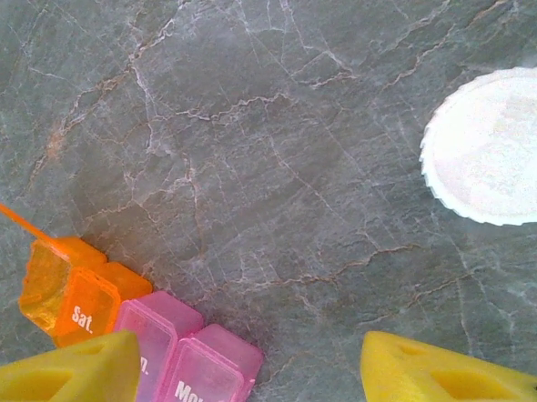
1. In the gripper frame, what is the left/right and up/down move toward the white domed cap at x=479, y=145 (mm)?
Right 61 millimetres, up 48 millimetres
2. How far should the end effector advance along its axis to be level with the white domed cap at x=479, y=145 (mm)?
Approx. 25 millimetres
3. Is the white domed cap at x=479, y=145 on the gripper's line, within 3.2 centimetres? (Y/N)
N
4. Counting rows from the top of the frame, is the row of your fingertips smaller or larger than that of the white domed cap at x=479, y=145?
Larger
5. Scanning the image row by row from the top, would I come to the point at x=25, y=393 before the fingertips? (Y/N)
N
